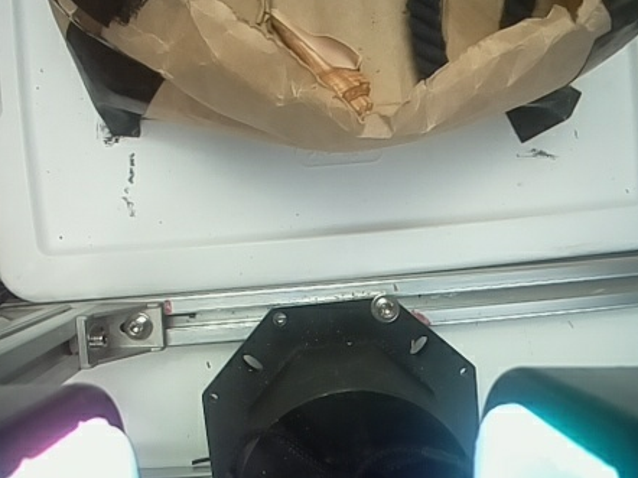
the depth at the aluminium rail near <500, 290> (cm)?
28.4cm

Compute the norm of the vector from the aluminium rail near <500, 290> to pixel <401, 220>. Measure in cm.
7.2cm

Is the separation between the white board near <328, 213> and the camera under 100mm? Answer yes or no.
no

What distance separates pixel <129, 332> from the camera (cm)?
25.9cm

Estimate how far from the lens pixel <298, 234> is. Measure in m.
0.273m

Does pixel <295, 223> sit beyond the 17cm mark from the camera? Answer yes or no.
yes

